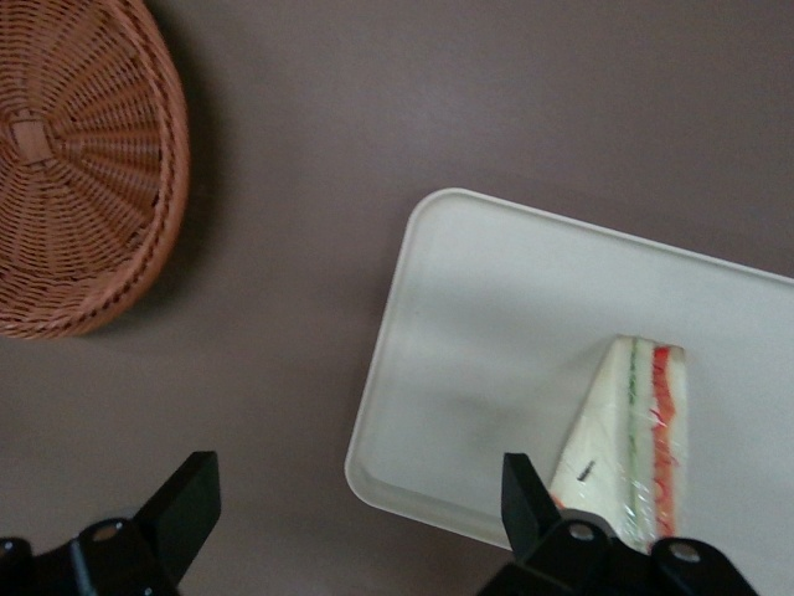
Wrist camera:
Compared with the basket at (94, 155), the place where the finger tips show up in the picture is lower.
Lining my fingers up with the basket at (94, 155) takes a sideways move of 0.217 m to the left.
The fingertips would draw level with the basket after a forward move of 0.223 m.
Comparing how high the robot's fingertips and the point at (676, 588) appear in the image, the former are higher.
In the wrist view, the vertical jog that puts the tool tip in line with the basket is 0.130 m up.
